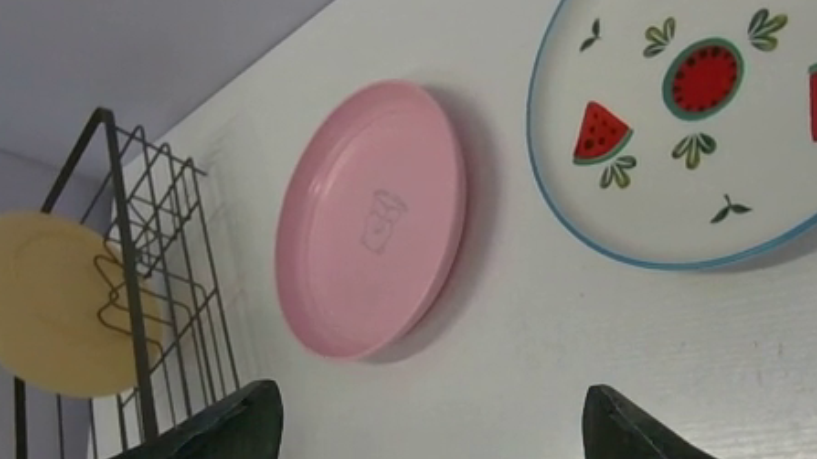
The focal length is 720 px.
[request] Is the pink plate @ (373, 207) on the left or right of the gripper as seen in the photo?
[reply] Left
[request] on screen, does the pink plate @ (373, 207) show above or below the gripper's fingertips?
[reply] Above
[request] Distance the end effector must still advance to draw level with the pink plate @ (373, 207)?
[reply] Around 30.9 cm
